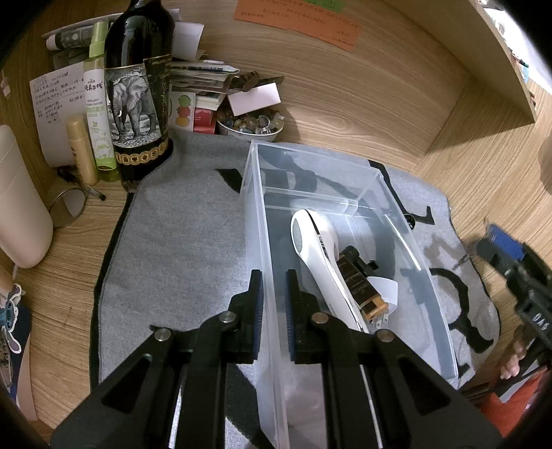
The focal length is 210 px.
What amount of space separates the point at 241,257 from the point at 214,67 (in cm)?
22.3

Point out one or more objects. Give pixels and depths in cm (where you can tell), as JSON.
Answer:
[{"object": "dark wine bottle", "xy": [138, 90], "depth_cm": 12.7}, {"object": "clear plastic bin", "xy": [257, 221]}, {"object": "white cylinder", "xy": [17, 214]}, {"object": "spray bottle", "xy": [98, 104]}, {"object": "small mirror", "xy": [67, 207]}]

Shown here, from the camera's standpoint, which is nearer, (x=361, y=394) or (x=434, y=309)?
(x=361, y=394)

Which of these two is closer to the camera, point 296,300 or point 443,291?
point 296,300

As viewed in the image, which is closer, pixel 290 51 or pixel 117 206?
pixel 117 206

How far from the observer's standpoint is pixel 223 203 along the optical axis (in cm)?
23.2

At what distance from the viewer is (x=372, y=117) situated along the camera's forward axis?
1.230 feet

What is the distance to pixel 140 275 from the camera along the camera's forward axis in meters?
0.157

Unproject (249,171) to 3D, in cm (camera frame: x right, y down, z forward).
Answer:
(-2.4, -4.7, 18.7)

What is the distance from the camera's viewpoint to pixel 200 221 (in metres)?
0.210

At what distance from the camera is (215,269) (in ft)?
0.608

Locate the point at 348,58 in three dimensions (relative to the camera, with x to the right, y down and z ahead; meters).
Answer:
(0.128, -0.291, 0.275)

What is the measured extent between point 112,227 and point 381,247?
310 mm

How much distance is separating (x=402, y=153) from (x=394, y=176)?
12.4cm

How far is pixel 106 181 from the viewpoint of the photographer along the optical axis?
215mm

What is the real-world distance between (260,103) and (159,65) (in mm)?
167

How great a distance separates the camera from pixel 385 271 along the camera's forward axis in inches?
8.46

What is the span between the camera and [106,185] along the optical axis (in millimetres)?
212
